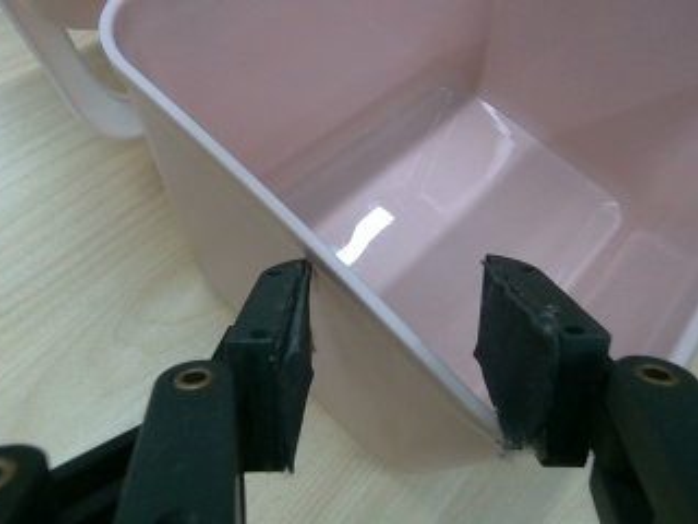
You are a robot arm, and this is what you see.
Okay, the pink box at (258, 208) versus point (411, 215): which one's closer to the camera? the pink box at (258, 208)
